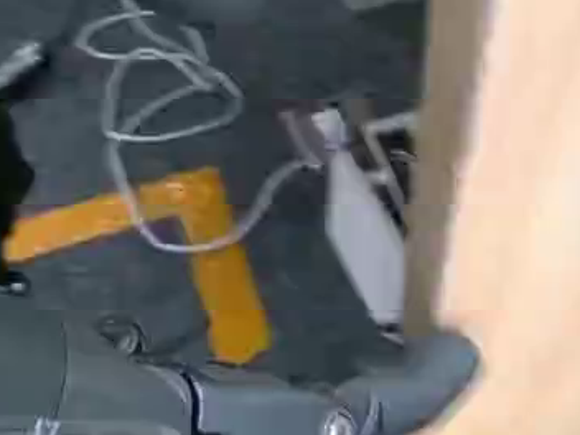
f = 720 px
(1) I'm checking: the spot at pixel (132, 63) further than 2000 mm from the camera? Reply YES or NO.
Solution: NO.
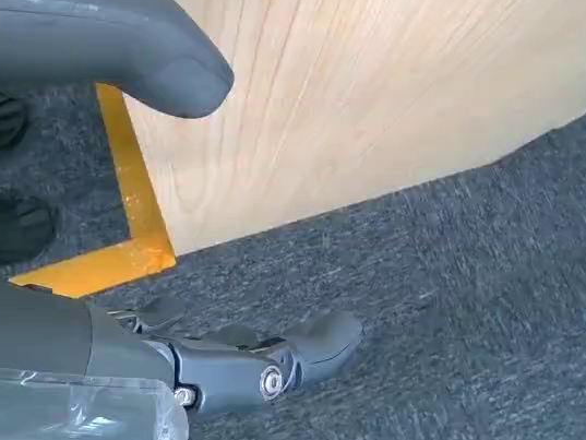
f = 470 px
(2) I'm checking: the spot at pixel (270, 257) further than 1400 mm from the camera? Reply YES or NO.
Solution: NO.
